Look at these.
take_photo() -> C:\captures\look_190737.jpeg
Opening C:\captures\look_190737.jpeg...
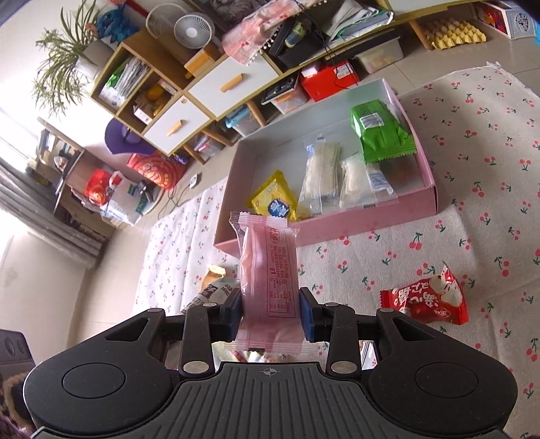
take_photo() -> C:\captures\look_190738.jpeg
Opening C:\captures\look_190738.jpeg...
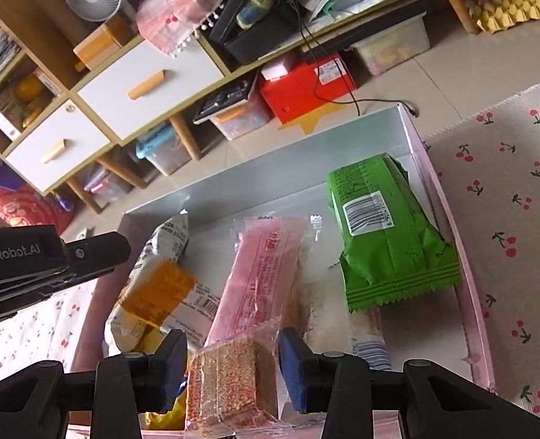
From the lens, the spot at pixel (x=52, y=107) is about 94.9 cm away.
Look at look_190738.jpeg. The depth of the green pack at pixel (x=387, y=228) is 17.5 cm.
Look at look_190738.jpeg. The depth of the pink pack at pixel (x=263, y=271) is 20.5 cm.
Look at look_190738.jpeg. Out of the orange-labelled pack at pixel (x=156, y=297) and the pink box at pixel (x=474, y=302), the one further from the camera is the orange-labelled pack.
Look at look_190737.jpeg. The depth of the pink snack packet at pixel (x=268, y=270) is 13.3 cm.
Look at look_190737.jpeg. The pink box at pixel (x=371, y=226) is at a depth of 22.9 cm.
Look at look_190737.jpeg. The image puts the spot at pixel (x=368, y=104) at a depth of 25.5 cm.
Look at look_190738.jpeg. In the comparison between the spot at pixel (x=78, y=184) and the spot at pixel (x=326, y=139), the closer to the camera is the spot at pixel (x=326, y=139).
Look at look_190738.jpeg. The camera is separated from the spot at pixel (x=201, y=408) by 14.5 cm.
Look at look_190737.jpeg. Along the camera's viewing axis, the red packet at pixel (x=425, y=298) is 15.0 cm out.
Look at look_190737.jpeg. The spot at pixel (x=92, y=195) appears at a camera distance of 148.1 cm.
